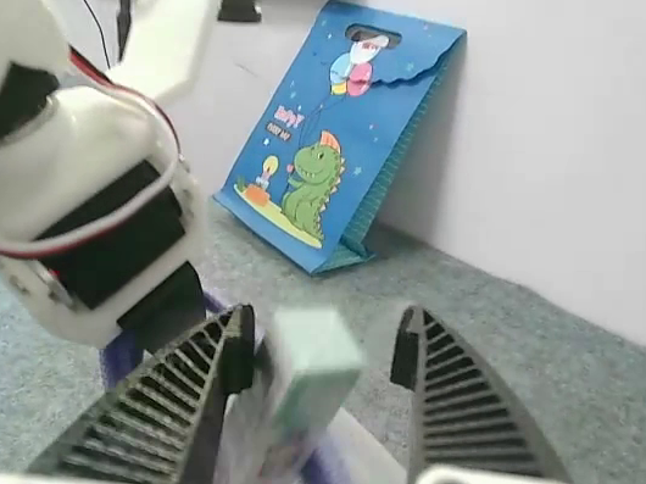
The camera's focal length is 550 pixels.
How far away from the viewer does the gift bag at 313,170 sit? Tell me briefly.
The z-distance from the camera to the gift bag at 313,170 is 56.7 centimeters.
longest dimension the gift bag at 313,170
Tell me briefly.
The true length of the gift bag at 313,170, not its pixel size, is 26.8 centimeters.
